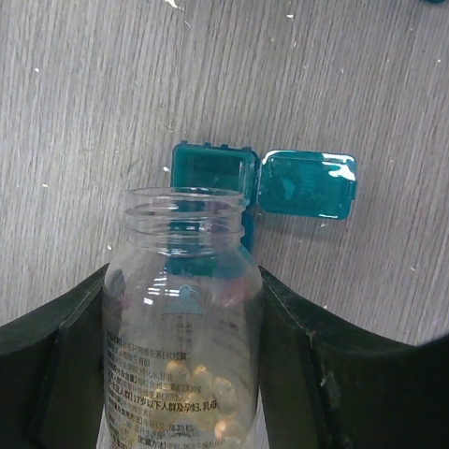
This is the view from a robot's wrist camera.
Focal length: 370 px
(1) For a 6 cm opening, is the lid @ column 302, row 182 narrow enough? Yes or no?
Solution: Yes.
(2) Say the depth of the lid @ column 302, row 182. (in centimetres)
Solution: 16.2 cm.
(3) I need the length of the lid @ column 302, row 182. (in centimetres)
Solution: 4.0 cm.
